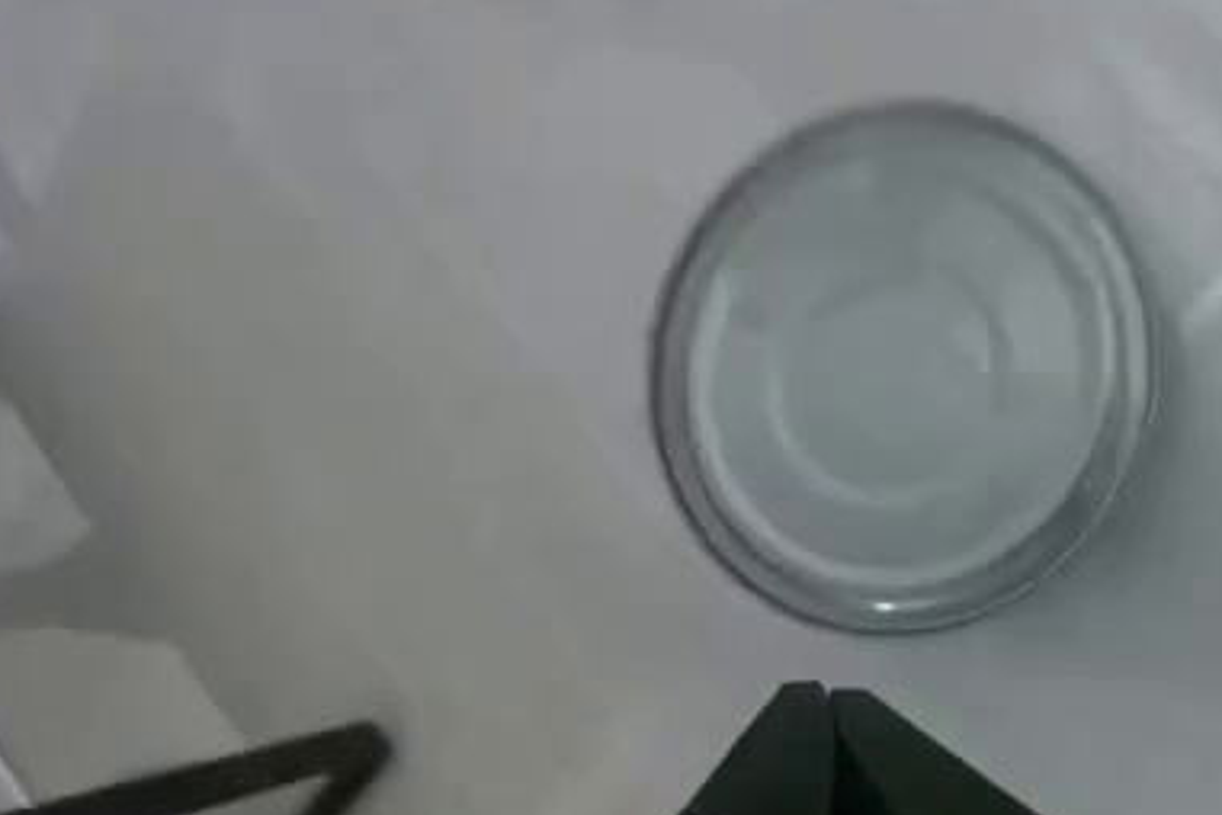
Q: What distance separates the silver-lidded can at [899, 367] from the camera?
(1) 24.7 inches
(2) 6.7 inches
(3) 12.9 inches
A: (2) 6.7 inches
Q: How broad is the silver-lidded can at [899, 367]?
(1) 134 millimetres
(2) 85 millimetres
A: (2) 85 millimetres
